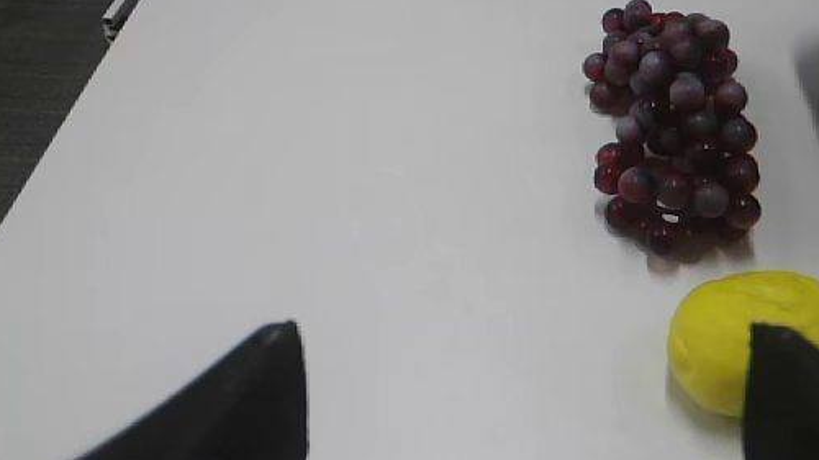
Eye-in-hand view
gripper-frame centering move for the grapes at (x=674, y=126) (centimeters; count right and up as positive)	[9, -6]
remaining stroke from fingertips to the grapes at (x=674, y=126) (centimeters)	33
